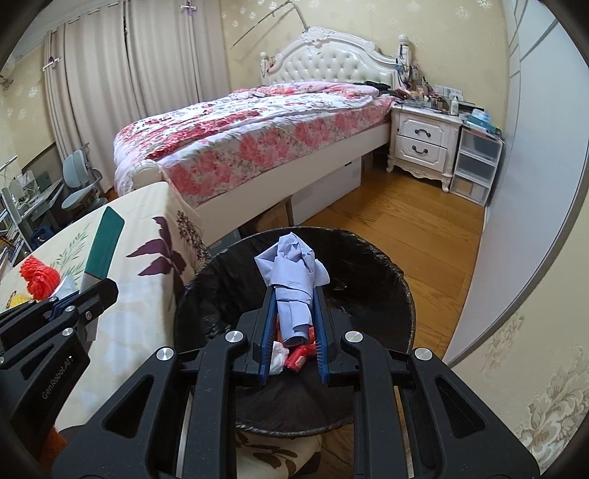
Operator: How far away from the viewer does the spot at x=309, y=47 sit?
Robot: Looks like 1785 mm.
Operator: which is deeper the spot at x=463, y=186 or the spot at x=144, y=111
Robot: The spot at x=144, y=111 is the farther one.
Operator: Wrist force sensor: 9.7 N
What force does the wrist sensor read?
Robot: The wrist force sensor reads 9.7 N.
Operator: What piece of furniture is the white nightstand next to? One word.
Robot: Bed
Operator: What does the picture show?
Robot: A gripper holds a bundled pale-blue cloth-like item over a black-lined bin in a bedroom with a floral-covered bed.
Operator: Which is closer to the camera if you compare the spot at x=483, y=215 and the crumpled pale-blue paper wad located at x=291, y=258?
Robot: The crumpled pale-blue paper wad located at x=291, y=258 is nearer the lens.
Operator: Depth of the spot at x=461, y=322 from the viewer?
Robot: Estimated at 638 mm.
